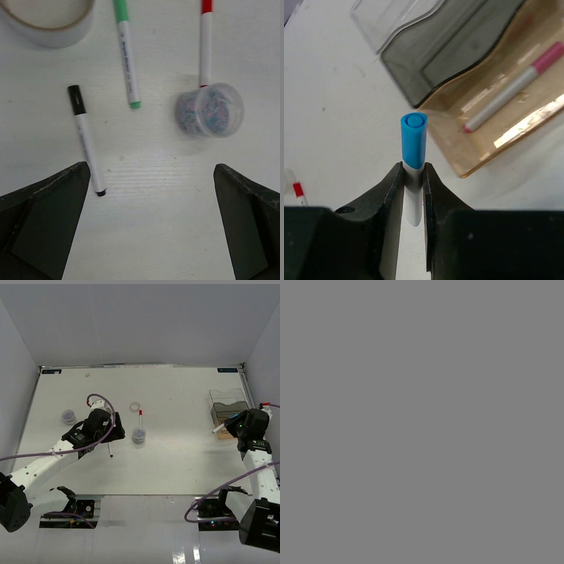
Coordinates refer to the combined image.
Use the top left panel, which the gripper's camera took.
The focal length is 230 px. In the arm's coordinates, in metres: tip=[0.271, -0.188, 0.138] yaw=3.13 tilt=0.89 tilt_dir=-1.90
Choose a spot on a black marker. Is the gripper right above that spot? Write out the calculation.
Black marker: pixel (86, 140)
Going straight down, the gripper lands at: (116, 151)
Gap right in the image ≈ -0.033 m
Gap up in the image ≈ 0.013 m
Image right, in the arm's axes = (cos(yaw), sin(yaw)) = (cos(3.13), sin(3.13)) = (-1.000, 0.012)
Image up, in the arm's axes = (-sin(yaw), cos(yaw)) = (-0.012, -1.000)
Move = gap right × image right + gap up × image up = -0.033 × (-1.000, 0.012) + 0.013 × (-0.012, -1.000) = (0.033, -0.013) m
Goal = tip + move = (0.271, -0.188) + (0.033, -0.013) = (0.304, -0.201) m
Distance to move = √(0.033² + (-0.013)²) = 0.035 m
Lined up (within 0.02 m)? 0.035 ≥ 0.02, so no
